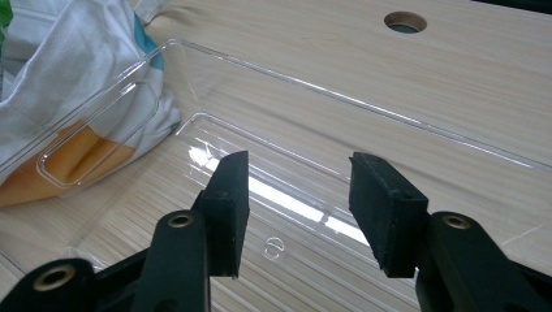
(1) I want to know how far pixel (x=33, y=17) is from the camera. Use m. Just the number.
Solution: 0.267
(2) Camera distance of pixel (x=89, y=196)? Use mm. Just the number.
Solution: 221
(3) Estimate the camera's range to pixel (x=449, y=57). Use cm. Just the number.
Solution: 29.4
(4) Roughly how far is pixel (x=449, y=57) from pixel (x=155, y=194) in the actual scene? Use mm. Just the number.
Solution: 314
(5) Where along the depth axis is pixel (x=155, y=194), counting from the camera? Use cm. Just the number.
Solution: 21.9
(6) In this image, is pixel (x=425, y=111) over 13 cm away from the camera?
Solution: Yes.
